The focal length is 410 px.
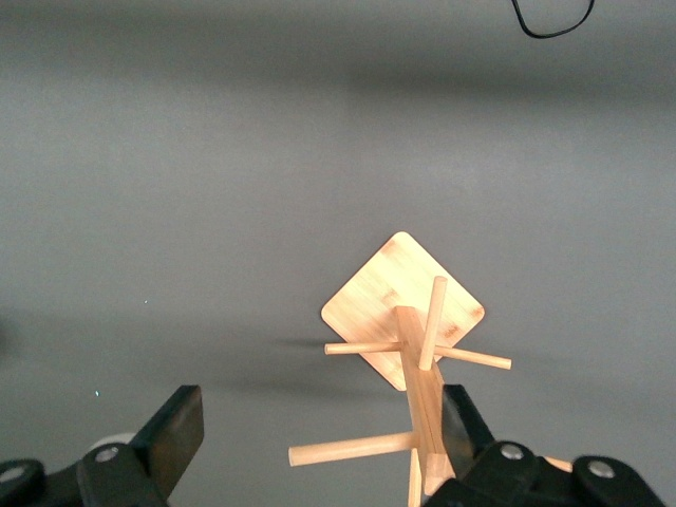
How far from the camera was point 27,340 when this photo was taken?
0.598m

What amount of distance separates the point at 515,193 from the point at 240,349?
16.92 inches

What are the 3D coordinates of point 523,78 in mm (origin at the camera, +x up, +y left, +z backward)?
(225, -232, -516)

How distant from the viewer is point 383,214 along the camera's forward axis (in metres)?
0.545

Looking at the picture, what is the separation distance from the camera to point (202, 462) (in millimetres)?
599

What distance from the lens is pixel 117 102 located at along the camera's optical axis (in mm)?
555

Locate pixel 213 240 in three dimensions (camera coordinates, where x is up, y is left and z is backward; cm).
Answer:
(2.0, 17.6, -56.4)

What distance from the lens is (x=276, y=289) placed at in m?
0.566

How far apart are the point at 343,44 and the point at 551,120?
0.934ft

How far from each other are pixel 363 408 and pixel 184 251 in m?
0.334

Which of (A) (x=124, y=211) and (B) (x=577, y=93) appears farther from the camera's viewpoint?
(A) (x=124, y=211)

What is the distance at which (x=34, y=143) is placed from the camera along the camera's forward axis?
56.8 cm

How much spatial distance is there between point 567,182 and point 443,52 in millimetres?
232

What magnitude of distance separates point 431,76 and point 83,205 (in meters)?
0.508

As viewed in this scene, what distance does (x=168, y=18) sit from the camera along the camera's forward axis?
53.9 cm

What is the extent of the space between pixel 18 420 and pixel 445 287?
0.683m

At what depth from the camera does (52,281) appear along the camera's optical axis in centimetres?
58.7

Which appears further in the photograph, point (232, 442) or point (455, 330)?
point (232, 442)

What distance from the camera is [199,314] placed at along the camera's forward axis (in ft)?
1.892

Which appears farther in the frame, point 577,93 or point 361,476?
point 361,476

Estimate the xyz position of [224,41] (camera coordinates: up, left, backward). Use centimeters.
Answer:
(28.2, 15.4, -53.7)
